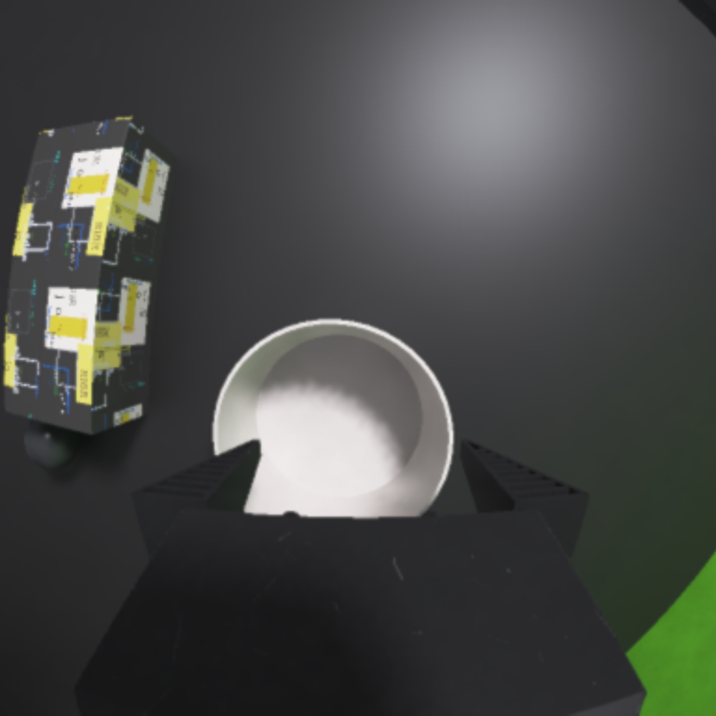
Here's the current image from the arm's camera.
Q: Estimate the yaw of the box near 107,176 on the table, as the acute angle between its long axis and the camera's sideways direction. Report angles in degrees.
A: 84 deg
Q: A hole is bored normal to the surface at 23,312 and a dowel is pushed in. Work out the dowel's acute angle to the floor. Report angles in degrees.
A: 90 deg
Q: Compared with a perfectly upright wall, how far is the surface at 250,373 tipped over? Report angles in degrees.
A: 6 deg
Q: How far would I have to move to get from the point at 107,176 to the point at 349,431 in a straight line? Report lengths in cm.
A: 20 cm
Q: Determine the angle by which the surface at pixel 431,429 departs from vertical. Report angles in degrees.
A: 7 deg
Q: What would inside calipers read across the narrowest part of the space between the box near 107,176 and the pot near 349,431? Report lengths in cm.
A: 7 cm
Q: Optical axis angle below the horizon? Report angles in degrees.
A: 86 deg
